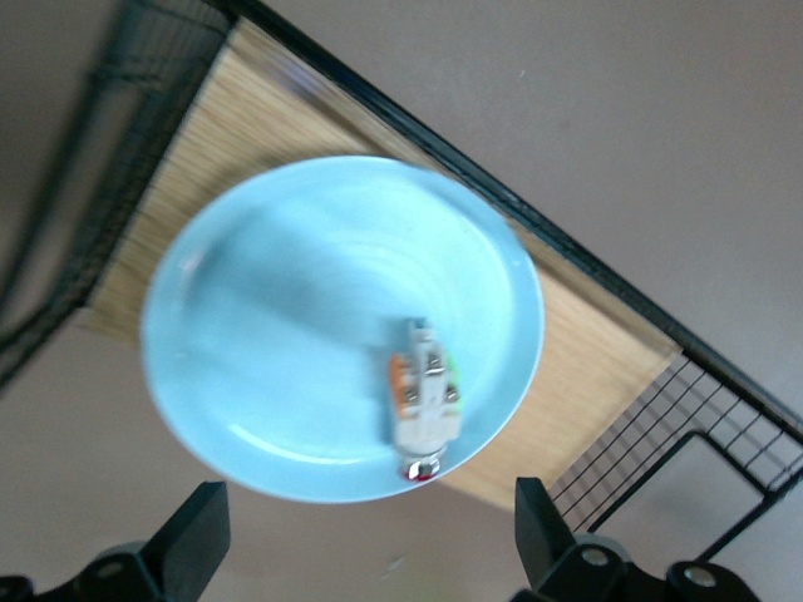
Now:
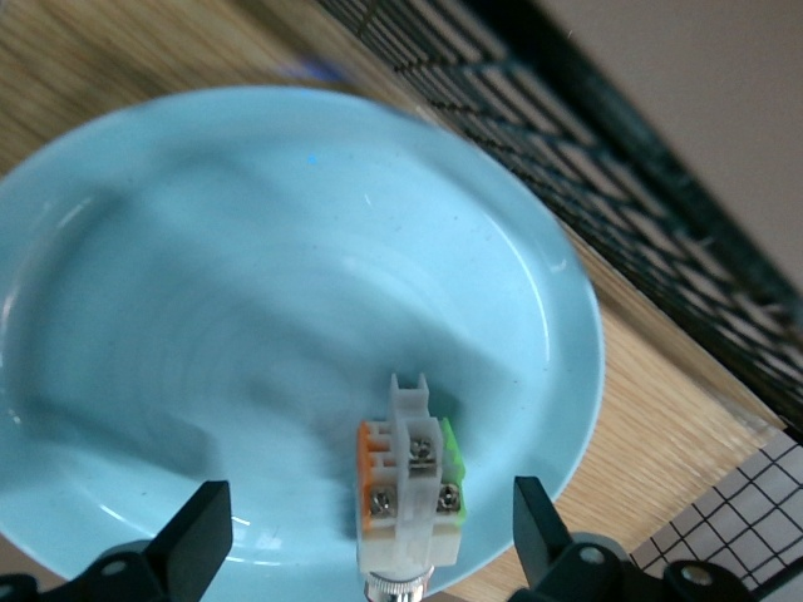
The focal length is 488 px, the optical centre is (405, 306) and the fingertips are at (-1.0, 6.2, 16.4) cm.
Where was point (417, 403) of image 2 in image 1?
[427, 337]
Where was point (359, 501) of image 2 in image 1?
[393, 404]
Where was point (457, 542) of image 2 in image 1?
[457, 422]
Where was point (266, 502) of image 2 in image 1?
[331, 415]
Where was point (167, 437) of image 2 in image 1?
[268, 369]
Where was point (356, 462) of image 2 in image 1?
[390, 380]
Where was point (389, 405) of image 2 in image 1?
[409, 341]
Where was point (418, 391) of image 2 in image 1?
[427, 330]
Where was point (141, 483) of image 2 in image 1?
[251, 404]
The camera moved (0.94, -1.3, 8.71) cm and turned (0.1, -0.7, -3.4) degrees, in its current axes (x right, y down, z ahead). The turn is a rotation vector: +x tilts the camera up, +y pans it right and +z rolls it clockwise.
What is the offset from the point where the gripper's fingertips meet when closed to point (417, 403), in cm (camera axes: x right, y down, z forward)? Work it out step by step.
In image 1: (427, 337)
Lens distortion: small
Without the rotation = (427, 337) rotated by (-0.1, 0.7, 3.4) degrees = (431, 339)
Shift in y = 339 - 403 = -64 px
Pixels from centre = 339 - 306 = 33 px
Depth = (focal length · move down - pixels from centre · move ahead) / shift = (488 · (-1.3) - 33 · 8.71) / (-64) = (-634.4 - 287.43) / (-64) = -921.83 / (-64) = 14.4 cm
Right of the camera = (x - centre x) · depth / focal length = (417 - 405) · 14.4 / 488 = 0.4 cm
Down from the camera = (y - centre y) · depth / focal length = (403 - 306) · 14.4 / 488 = 2.9 cm
Offset = (right, down, depth) - fingertips = (0.4, 2.9, 14.4) - (-1.0, 6.2, 16.4) = (1.4, -3.3, -2.0) cm
Between the fingers? no
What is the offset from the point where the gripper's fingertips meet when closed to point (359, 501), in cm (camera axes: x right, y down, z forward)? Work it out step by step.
In image 1: (393, 404)
Lens distortion: small
Without the rotation = (393, 404) rotated by (-0.1, 0.7, 3.4) degrees = (393, 404)
Shift in y = 404 - 501 = -97 px
Pixels from centre = 404 - 306 = 98 px
Depth = (focal length · move down - pixels from centre · move ahead) / shift = (488 · (-1.3) - 98 · 8.71) / (-97) = (-634.4 - 853.58) / (-97) = -1487.98 / (-97) = 15.3 cm
Right of the camera = (x - centre x) · depth / focal length = (359 - 405) · 15.3 / 488 = -1.4 cm
Down from the camera = (y - centre y) · depth / focal length = (501 - 306) · 15.3 / 488 = 6.1 cm
Offset = (right, down, depth) - fingertips = (-1.4, 6.1, 15.3) - (-1.0, 6.2, 16.4) = (-0.4, -0.1, -1.1) cm
Between the fingers? yes
